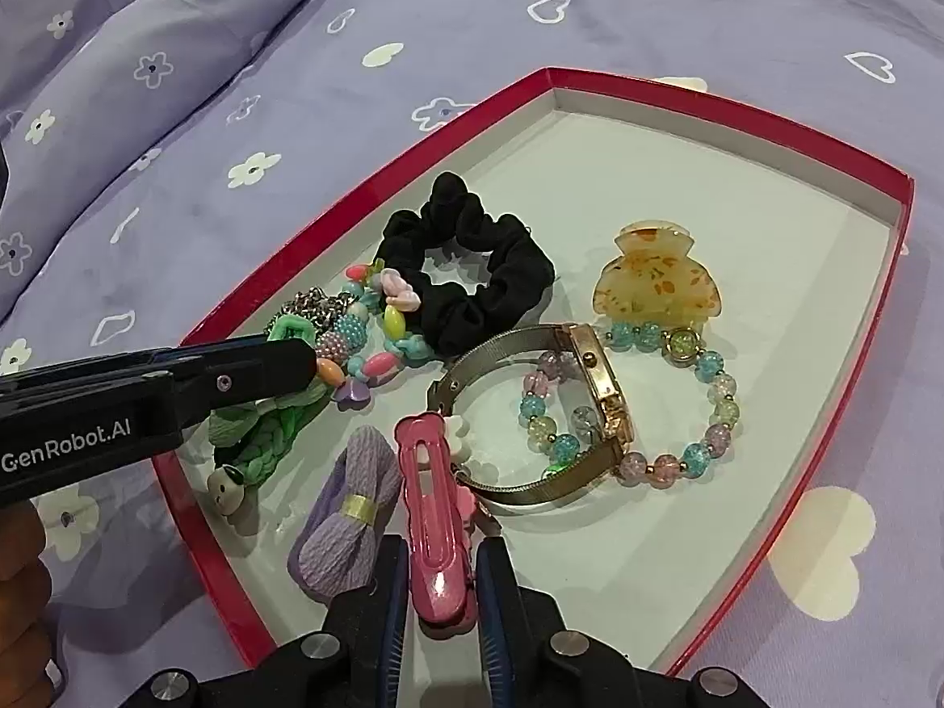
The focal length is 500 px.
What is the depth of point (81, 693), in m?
0.146
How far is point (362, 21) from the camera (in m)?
0.375
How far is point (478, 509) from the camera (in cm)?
13.7
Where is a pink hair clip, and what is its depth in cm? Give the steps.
Position in the image: (429, 515)
Opposite edges: (408, 528), (471, 521)
Apparent size = √((471 − 408)² + (528 − 521)²) = 63 px
Real size ≈ 1.7 cm
Depth = focal length × real size / apparent size = 500 × 1.7 / 63 = 13.5 cm
